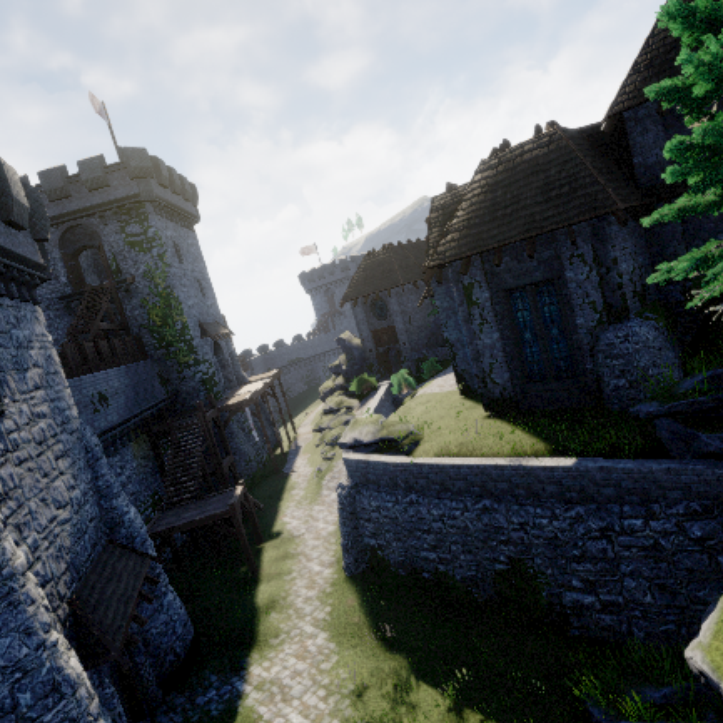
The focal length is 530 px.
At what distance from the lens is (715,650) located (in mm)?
8605

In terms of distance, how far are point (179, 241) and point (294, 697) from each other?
108 ft

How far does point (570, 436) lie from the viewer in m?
15.1

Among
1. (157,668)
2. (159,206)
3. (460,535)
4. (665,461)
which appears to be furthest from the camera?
(159,206)

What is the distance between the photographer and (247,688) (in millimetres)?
16170

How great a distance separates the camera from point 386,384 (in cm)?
3422

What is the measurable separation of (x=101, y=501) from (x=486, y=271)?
15308 mm

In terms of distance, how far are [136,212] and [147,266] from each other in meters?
3.47

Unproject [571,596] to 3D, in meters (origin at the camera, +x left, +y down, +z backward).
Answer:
(-5.36, 5.97, -13.25)

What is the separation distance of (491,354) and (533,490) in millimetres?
6150

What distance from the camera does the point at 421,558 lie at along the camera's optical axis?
17.0m

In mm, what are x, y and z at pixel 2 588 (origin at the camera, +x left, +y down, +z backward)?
(6671, 4246, -10204)

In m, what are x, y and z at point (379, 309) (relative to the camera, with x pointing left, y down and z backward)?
(-1.62, -4.20, -43.57)

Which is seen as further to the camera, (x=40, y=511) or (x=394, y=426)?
(x=394, y=426)

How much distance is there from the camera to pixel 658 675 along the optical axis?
35.7 ft

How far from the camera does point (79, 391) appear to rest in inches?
909

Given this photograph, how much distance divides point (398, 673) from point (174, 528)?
38.5ft

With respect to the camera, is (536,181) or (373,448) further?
(373,448)

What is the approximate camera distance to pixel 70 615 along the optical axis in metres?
13.1

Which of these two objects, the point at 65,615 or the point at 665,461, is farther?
the point at 65,615

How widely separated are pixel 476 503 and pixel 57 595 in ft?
35.8

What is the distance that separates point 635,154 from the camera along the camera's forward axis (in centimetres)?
1699

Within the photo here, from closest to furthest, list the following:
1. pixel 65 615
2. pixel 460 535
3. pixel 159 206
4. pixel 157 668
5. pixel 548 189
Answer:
pixel 65 615, pixel 460 535, pixel 548 189, pixel 157 668, pixel 159 206
